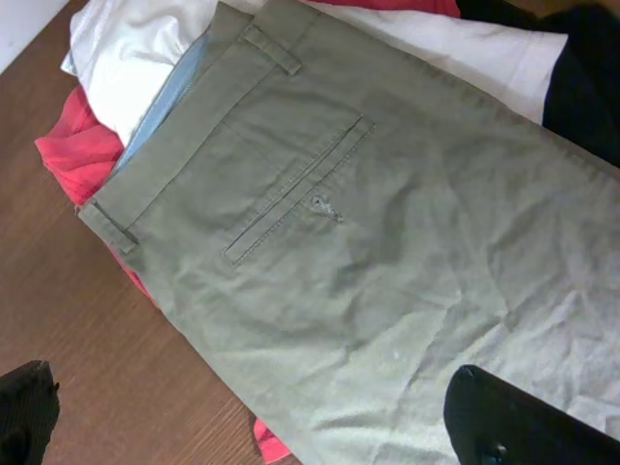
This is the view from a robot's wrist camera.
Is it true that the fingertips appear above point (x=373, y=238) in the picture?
No.
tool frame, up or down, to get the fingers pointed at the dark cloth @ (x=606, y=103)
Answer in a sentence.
Go up.
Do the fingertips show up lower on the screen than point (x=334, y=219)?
Yes.
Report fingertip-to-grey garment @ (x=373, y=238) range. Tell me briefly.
0.191 metres.
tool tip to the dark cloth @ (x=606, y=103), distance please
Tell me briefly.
Something like 0.314 metres.
